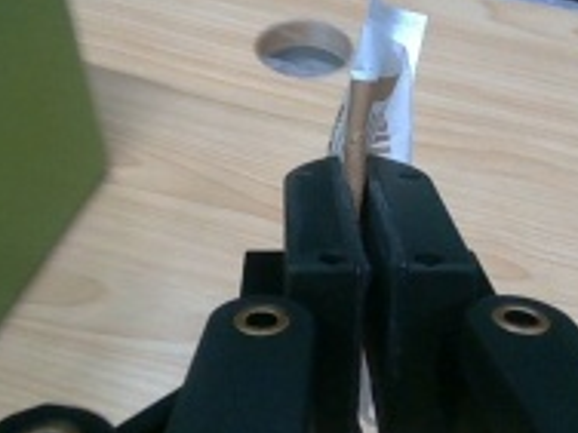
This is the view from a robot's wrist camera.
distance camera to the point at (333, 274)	7.9cm
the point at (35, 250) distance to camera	24.0cm
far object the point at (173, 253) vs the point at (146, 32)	The point at (146, 32)
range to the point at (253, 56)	33.2cm
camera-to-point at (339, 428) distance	8.3cm
